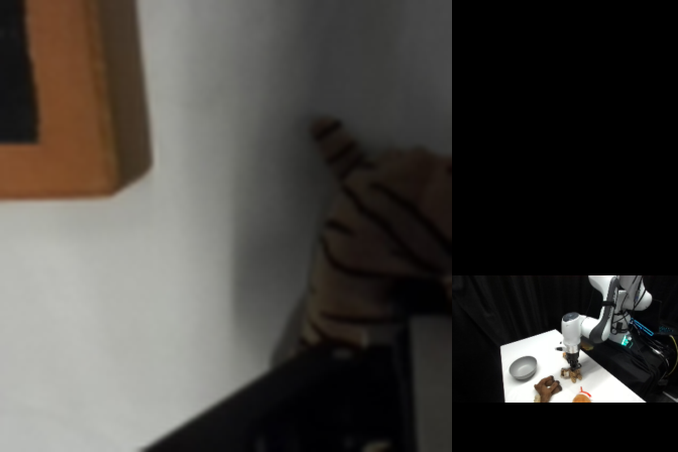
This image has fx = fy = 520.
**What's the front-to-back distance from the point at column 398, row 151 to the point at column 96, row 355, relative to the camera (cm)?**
3.9 cm

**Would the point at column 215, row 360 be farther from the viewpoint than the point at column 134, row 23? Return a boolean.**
true

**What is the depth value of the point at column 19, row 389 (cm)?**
23.3 cm

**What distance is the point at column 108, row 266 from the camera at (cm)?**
21.3 cm

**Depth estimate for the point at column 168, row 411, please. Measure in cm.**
22.5 cm

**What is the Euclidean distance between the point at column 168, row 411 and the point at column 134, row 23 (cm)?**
15.3 cm

